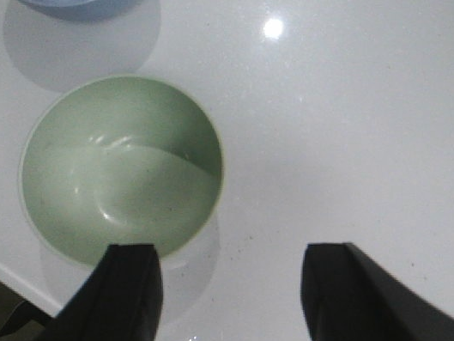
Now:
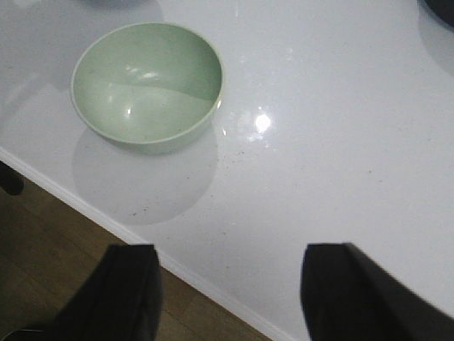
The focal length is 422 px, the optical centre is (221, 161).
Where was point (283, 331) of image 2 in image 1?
out of view
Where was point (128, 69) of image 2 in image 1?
[96, 130]
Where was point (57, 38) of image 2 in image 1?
[5, 65]
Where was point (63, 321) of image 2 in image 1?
on the gripper
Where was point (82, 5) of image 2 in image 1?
[33, 10]
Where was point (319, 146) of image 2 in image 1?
[349, 226]
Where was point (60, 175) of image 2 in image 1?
[24, 272]
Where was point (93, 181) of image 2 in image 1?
[65, 281]
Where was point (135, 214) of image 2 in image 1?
hidden
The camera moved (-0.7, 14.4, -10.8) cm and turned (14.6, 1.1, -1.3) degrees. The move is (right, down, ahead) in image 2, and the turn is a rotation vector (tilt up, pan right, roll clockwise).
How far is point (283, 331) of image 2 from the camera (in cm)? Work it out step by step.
Same point in image 1: out of view, so can't triangulate
Depth by eye ≈ 33.0 cm
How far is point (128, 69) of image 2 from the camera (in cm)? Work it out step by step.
Same point in image 1: (96, 130)
Lens distortion: small
With the camera's turn undone = (96, 130) rotated by (-14.6, -1.1, 1.3) degrees = (85, 236)
Shift in y = 236 − 69 = 167 px
Pixels from centre = 236 − 161 = 75 px
Depth = (focal length × move down − pixels from centre × move ahead) / shift = (422 × 14.4 − 75 × (-10.8)) / 167 = (6076.8 − (-810)) / 167 = 6886.8 / 167 = 41.2 cm
